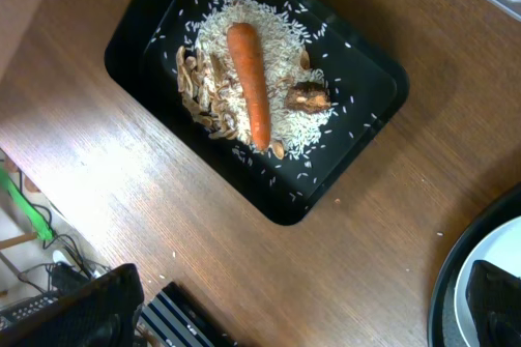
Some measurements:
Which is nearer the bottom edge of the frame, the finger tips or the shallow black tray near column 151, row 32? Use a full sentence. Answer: The finger tips are closer to the bottom edge than the shallow black tray near column 151, row 32.
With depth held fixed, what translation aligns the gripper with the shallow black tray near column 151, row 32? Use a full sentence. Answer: The planar move that aligns the end effector with the shallow black tray near column 151, row 32 is 17.3cm to the left and 3.8cm up.
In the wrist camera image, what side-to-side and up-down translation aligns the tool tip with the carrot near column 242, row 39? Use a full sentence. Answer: Lining up the fingers on the carrot near column 242, row 39 means moving them 6.2cm to the left and 3.6cm up.
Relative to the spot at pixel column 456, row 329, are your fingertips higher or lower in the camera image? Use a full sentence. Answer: In the camera image, the fingertips appear higher than the spot at pixel column 456, row 329.
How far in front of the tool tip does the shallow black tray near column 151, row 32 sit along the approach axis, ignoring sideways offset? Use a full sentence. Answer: The shallow black tray near column 151, row 32 lies ahead of the gripper tips, along the gripper axis, by 32.4cm.
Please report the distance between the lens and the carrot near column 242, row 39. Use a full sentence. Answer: From where the picture was taken, the carrot near column 242, row 39 is about 31.9cm away.
